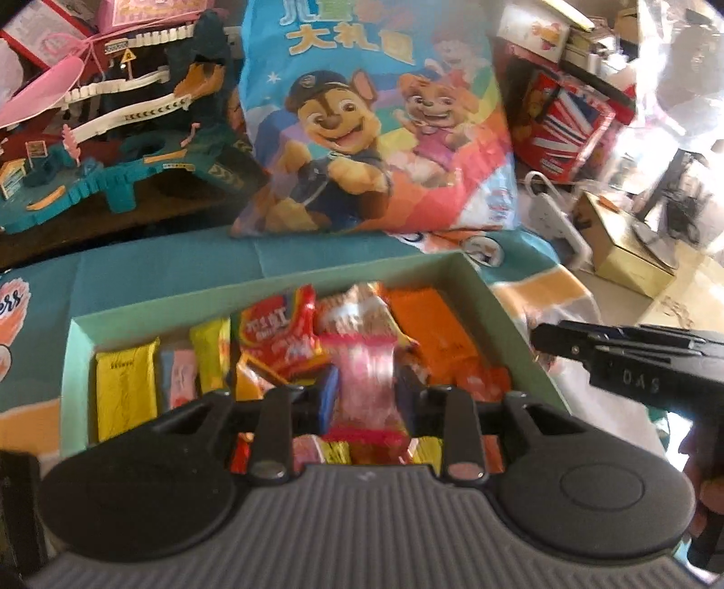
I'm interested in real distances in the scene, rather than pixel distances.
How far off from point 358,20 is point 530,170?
471mm

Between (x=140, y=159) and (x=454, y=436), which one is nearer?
(x=454, y=436)

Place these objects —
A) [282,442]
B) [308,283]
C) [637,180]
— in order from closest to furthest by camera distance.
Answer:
[282,442] < [308,283] < [637,180]

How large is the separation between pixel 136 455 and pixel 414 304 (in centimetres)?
28.2

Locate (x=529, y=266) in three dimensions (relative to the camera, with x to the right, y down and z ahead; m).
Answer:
(0.222, -0.033, 0.415)

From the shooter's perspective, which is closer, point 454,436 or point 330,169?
point 454,436

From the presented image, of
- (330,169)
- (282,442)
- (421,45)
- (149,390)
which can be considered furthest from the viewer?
(421,45)

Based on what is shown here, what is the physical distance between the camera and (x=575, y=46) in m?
0.59

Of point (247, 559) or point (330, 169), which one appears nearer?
point (247, 559)

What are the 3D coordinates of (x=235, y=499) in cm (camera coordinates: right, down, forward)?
(-2.4, 3.8, 5.0)

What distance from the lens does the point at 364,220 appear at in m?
0.38

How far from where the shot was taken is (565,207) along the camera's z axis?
2.112ft

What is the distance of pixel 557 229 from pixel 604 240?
0.11m

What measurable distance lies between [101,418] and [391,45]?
56.2 centimetres

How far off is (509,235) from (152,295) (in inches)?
17.29

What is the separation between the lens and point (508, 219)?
0.43 m

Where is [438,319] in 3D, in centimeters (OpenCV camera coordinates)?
(6.9, 2.7, 31.2)

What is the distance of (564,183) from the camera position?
26.26 inches

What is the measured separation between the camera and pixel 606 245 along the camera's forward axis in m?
0.50

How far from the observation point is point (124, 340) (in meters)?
0.24

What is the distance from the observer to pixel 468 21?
16.33 inches

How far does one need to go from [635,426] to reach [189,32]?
829 millimetres

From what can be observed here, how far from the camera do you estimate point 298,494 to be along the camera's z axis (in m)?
0.05
